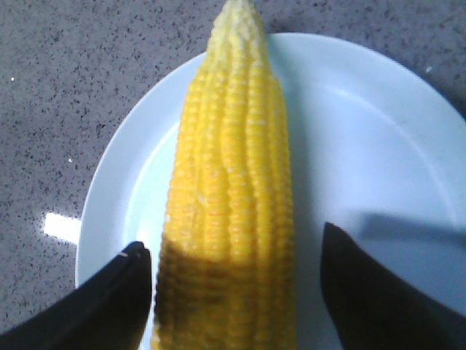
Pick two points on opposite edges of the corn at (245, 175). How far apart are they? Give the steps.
Physical size ≈ 4.2 cm
Opposite edges: (172, 175), (290, 175)
Apparent size = 290 - 172 = 118 px
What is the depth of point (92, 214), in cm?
18.9
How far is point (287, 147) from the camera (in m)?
0.135
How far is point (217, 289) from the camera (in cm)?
10.8
